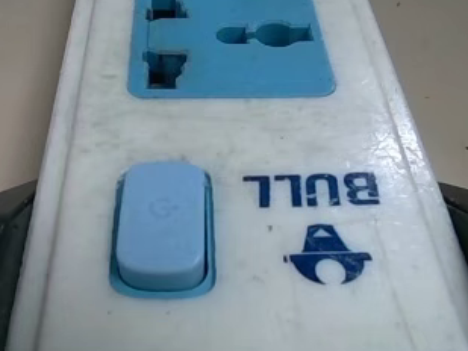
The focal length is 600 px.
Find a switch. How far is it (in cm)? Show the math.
Pixel: (162, 244)
Opposite edges: (115, 226), (206, 226)
Size in pixels = 206 - 115 = 91 px
True size: about 1.1 cm
Distance = focal length * true size / size in pixels = 600 * 1.1 / 91 = 7.3 cm
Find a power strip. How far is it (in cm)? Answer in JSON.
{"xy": [247, 282], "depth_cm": 7.1}
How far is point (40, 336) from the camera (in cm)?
6.6
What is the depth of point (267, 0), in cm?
11.0
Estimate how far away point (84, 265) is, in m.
0.07
